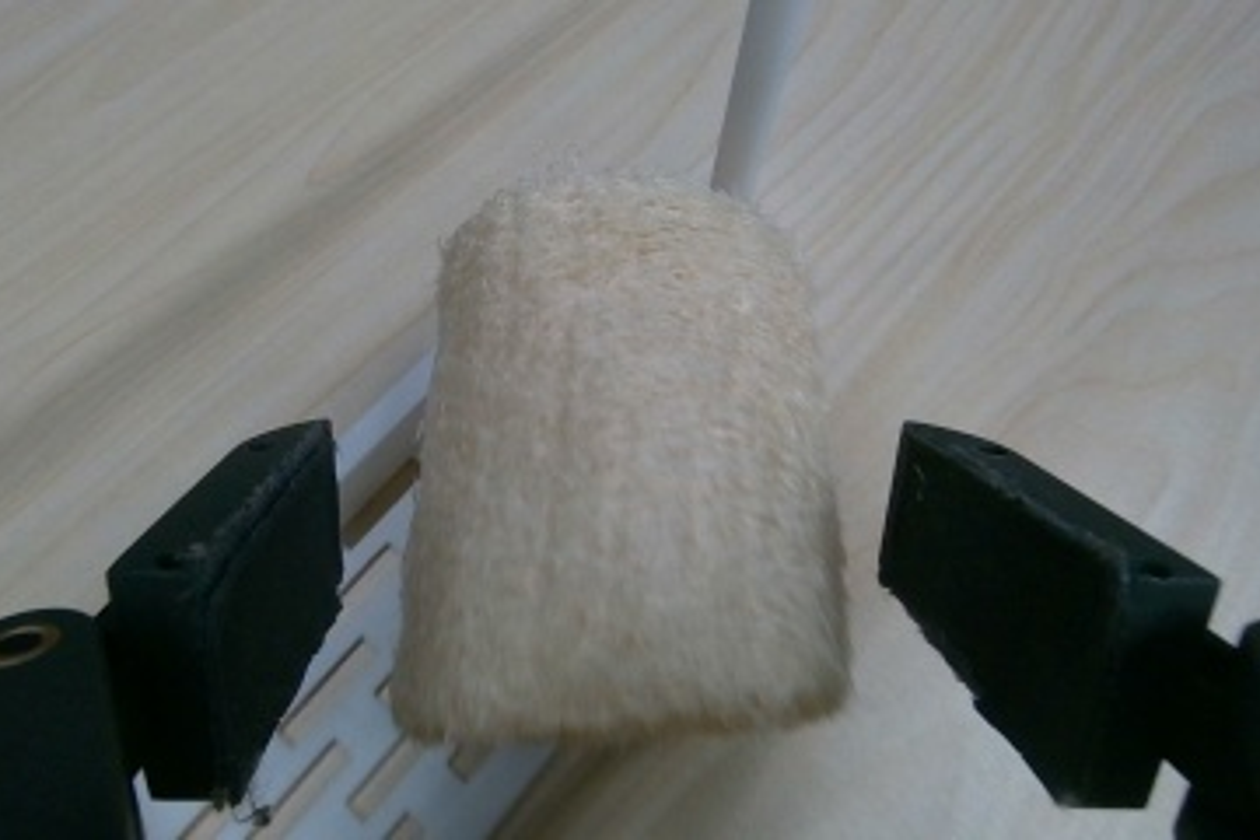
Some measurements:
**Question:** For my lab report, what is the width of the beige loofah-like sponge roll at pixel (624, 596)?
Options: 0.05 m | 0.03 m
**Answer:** 0.05 m

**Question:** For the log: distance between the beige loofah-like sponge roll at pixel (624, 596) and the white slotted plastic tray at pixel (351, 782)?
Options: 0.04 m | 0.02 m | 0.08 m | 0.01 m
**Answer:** 0.08 m

